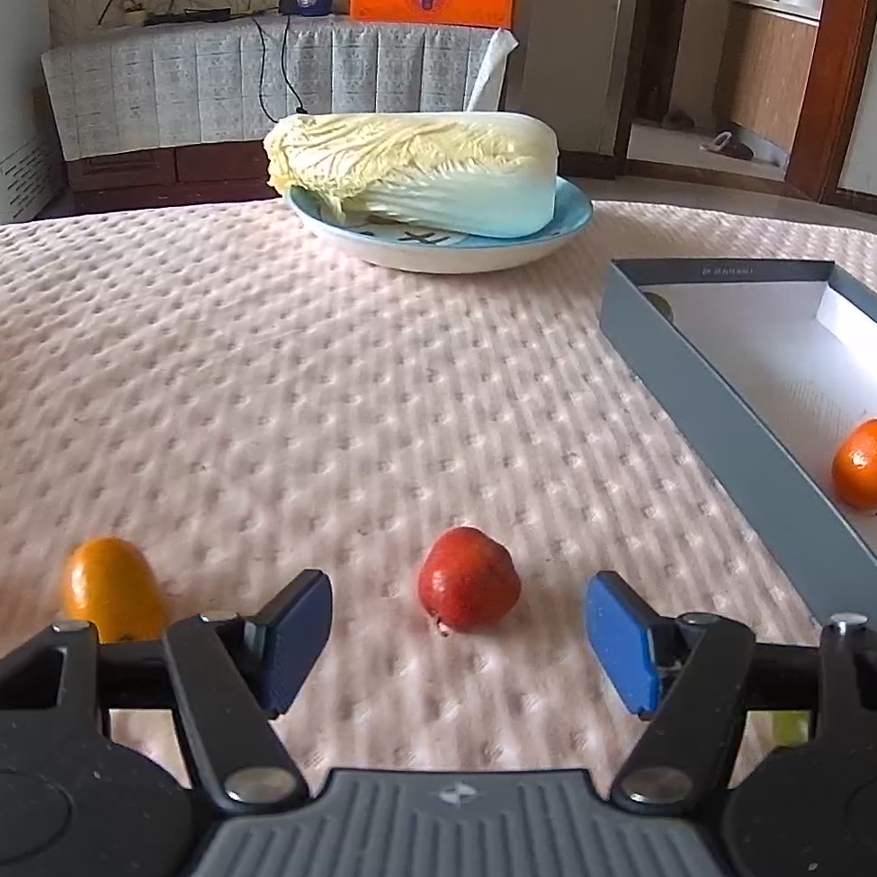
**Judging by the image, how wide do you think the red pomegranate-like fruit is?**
1.2 inches.

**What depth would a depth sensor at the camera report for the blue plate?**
16.8 inches.

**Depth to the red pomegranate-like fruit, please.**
7.7 inches.

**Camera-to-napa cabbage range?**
15.7 inches.

